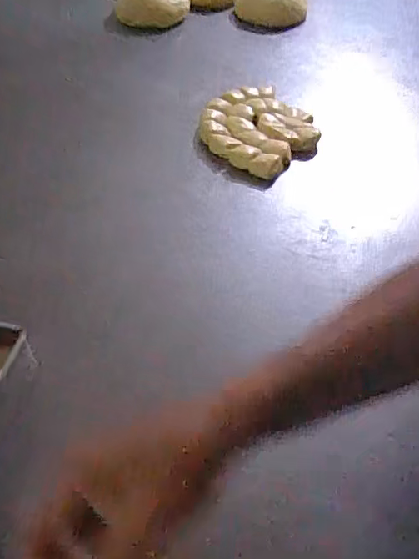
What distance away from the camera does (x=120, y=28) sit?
3.761 feet

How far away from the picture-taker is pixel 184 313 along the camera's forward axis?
0.634 m

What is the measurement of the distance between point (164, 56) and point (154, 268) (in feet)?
2.397

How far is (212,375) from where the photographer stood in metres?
0.615

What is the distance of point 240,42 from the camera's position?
1.146 m

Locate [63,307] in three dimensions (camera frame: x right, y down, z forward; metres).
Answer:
(-0.167, 0.032, 0.611)

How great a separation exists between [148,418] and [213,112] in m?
0.495

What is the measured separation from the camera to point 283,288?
63.9 centimetres

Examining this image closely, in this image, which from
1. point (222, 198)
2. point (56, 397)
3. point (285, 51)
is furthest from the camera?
point (285, 51)

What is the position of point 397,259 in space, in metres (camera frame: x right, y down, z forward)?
(0.245, -0.027, 0.638)

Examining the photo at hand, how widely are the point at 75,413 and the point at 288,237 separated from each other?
335 millimetres

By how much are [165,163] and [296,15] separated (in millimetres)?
786

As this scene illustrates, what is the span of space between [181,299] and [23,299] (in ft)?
0.585

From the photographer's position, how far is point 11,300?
23.29 inches

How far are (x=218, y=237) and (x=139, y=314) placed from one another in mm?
144

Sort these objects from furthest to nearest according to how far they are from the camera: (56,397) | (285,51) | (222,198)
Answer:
(285,51) → (222,198) → (56,397)

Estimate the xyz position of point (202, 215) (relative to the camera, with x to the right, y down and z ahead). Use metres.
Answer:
(-0.008, -0.087, 0.691)

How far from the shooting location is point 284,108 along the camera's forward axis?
0.842 metres

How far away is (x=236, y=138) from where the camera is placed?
0.801 metres

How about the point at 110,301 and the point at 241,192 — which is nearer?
the point at 110,301

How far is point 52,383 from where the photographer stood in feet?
1.939

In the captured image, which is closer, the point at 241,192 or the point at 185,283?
the point at 185,283
